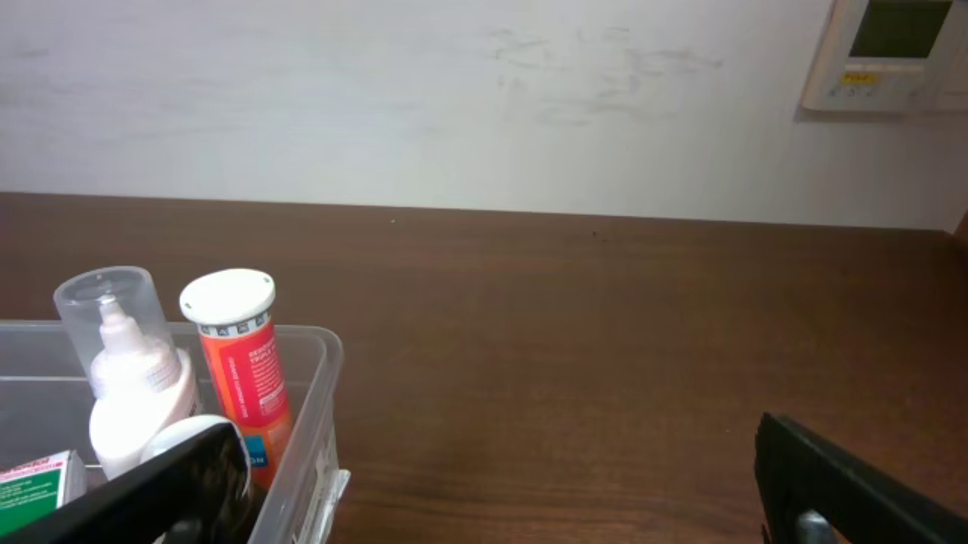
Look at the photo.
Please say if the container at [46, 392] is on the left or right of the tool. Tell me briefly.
That's left.
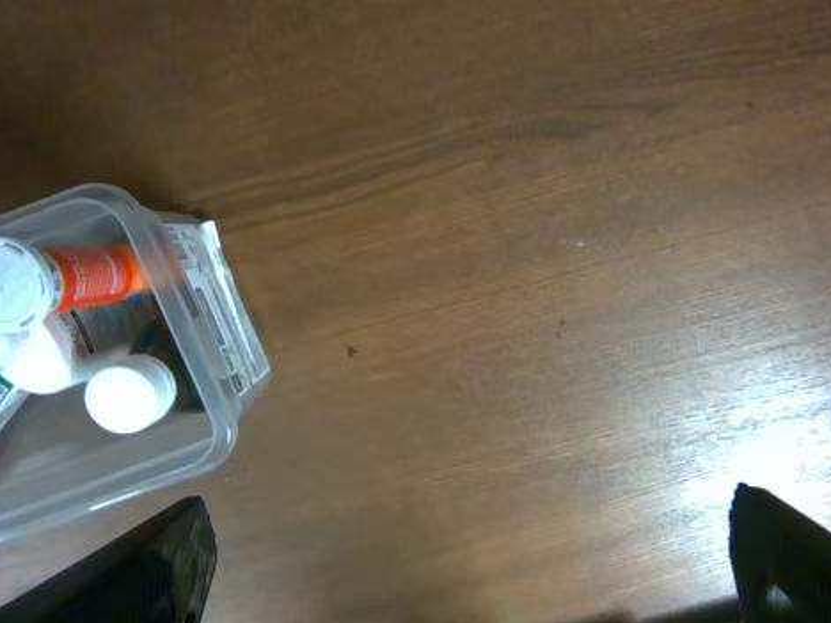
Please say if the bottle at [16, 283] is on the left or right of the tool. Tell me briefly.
That's left.
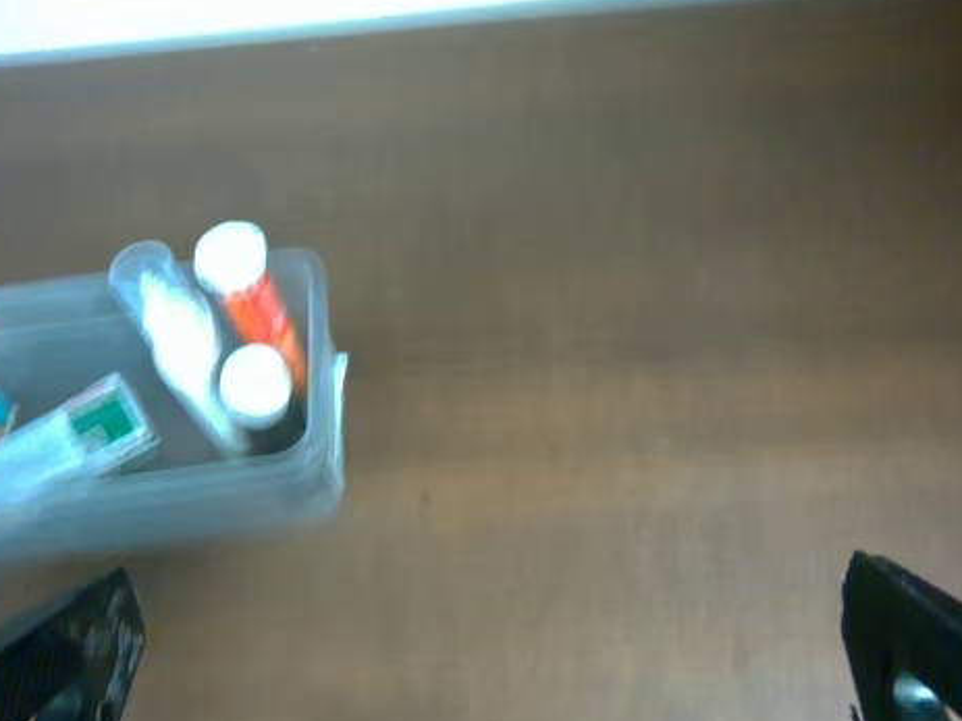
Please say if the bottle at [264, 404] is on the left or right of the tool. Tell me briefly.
That's left.
